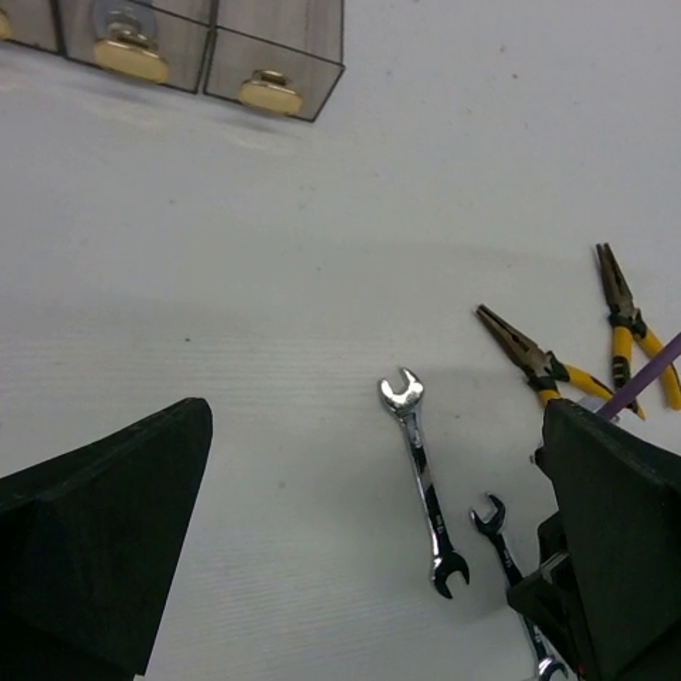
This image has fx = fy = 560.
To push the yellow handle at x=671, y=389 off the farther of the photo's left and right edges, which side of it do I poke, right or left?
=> right
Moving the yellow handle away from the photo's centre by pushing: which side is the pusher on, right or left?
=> left
